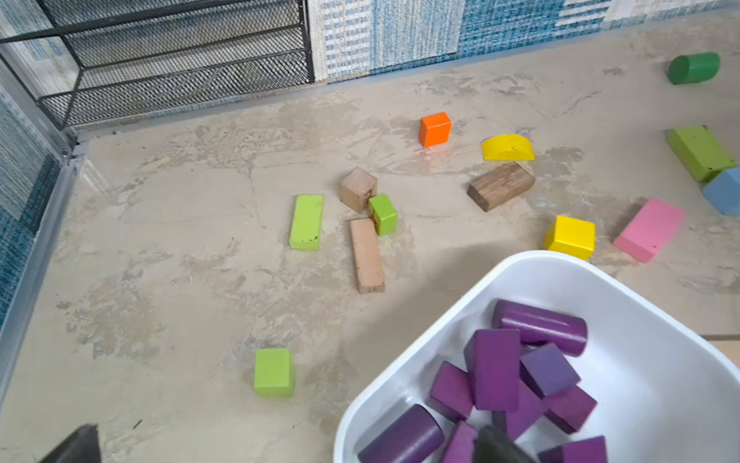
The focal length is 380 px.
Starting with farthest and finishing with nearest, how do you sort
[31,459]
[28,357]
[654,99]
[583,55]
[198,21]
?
[583,55] → [654,99] → [198,21] → [28,357] → [31,459]

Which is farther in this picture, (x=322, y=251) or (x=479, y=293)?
(x=322, y=251)

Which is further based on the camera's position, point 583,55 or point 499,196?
point 583,55

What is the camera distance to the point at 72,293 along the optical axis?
35.6 centimetres

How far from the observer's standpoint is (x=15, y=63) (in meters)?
0.423

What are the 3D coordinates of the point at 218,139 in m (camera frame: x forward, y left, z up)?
(0.491, 0.212, 0.120)

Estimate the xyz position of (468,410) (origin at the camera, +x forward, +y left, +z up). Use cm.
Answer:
(29.5, -6.6, -12.0)

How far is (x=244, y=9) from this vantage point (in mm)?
477

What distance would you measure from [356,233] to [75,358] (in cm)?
30.5

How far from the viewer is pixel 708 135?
47.5 centimetres

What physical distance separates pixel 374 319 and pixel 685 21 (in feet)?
1.969

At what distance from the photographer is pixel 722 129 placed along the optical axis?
1.643 feet

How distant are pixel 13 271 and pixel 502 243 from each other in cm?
59.3

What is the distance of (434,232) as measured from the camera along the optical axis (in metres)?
0.416

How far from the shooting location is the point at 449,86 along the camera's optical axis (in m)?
0.548

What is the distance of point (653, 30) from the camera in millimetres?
610

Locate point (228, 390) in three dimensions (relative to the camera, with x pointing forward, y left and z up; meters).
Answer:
(0.316, 0.126, -0.132)

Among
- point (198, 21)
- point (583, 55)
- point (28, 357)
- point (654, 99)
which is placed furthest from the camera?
point (583, 55)

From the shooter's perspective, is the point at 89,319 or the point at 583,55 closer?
the point at 89,319

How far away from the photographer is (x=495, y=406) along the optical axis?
11.56 inches

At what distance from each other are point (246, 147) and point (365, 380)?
1.030ft

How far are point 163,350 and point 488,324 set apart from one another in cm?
30.0

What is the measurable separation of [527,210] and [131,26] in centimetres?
53.4
